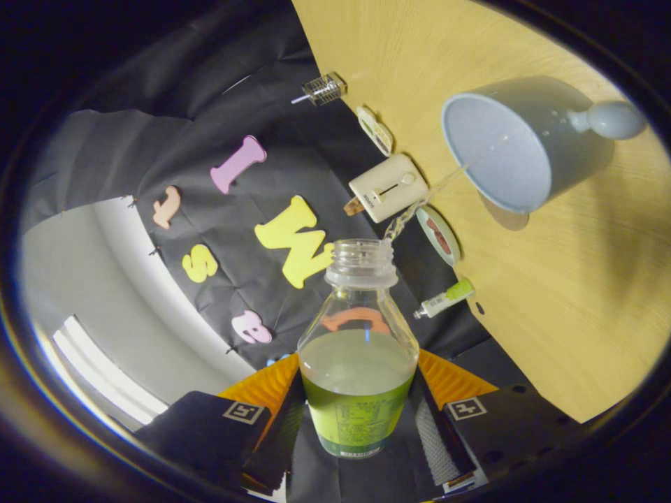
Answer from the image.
The estimated distance from point (x=277, y=355) to the uncapped bottle located at (x=358, y=349) is 1.306 m.
Of point (x=439, y=95) and the uncapped bottle located at (x=358, y=349), nearest the camera position is the uncapped bottle located at (x=358, y=349).
Seen from the camera, point (x=285, y=144) lies further off than point (x=356, y=302) by about 0.663 m.
Relative to the camera, point (x=248, y=347) is deeper than point (x=192, y=245) by 0.165 m.
The scene depth at point (x=277, y=355) is 1.168 m.
The actual distance between point (x=356, y=302) and point (x=525, y=332) is close to 0.565 m.
The Euclidean distance from point (x=285, y=144) to point (x=248, y=347) measures 1.275 m.
